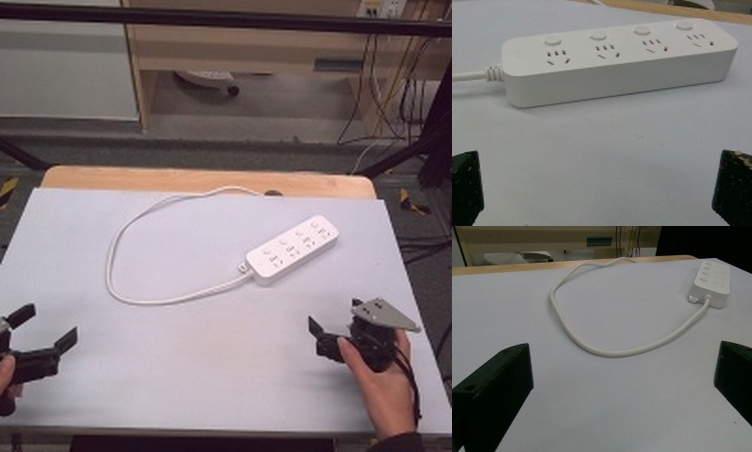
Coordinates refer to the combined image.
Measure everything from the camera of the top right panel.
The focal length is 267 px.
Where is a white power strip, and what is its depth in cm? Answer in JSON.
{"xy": [618, 58], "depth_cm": 21.3}
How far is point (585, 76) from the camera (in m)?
0.21
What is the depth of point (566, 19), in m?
0.35
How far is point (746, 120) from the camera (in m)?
0.20
